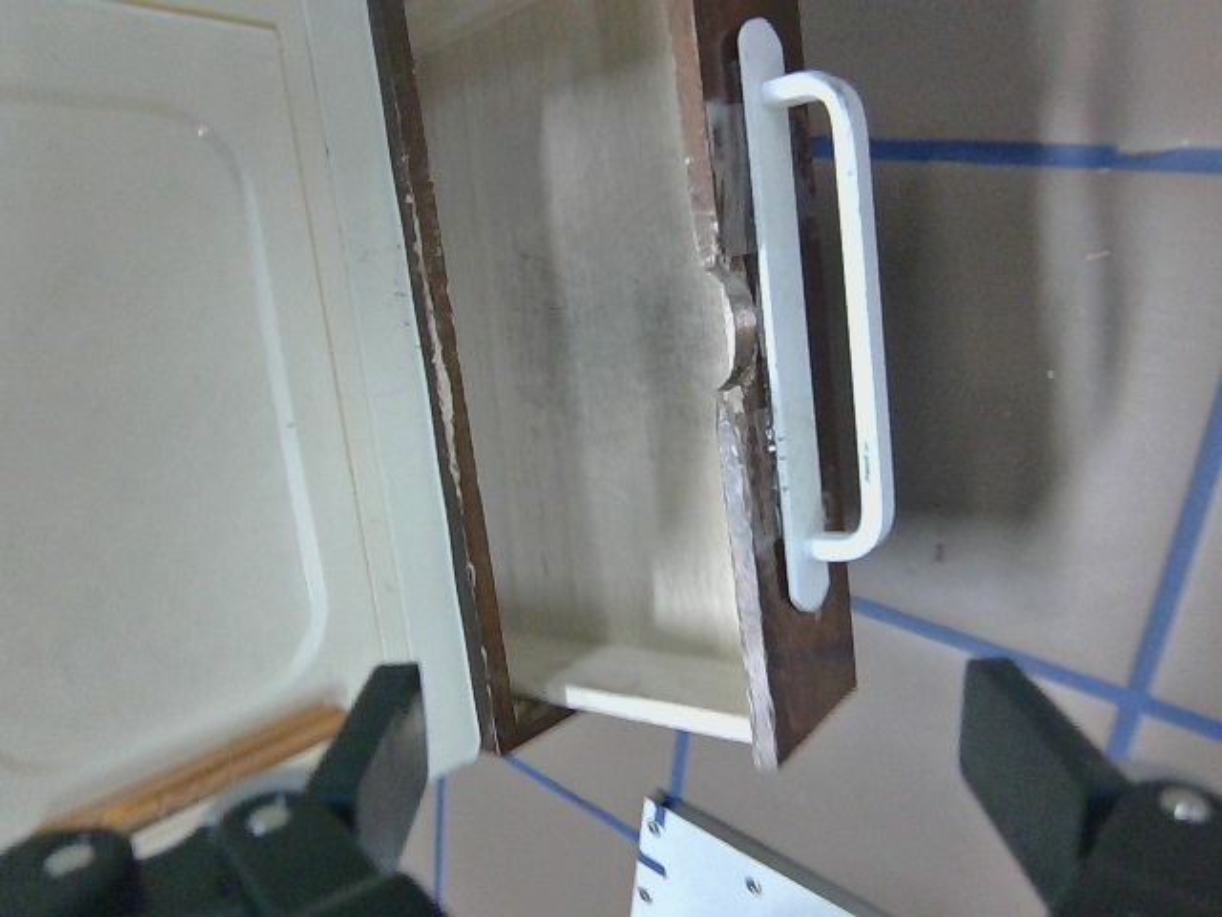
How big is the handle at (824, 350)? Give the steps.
True size ≈ 16.3 cm
Edges: (801, 73), (843, 560)
Apparent size = √((843 - 801)² + (560 - 73)²) = 489 px
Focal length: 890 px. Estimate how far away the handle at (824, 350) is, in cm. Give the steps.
Depth = focal length · true size / apparent size = 890 · 16.3 / 489 = 29.7 cm
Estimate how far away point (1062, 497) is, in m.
0.413
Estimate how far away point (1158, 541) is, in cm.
39.2
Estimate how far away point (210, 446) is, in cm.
29.2
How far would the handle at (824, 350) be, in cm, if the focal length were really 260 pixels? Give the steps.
Depth = focal length · true size / apparent size = 260 · 16.3 / 489 = 8.7 cm
